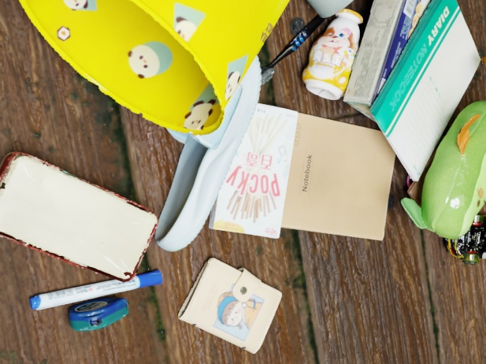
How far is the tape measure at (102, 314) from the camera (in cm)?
77.5
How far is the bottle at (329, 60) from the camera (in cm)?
90.1
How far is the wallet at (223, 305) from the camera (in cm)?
87.2
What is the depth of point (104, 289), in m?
0.786
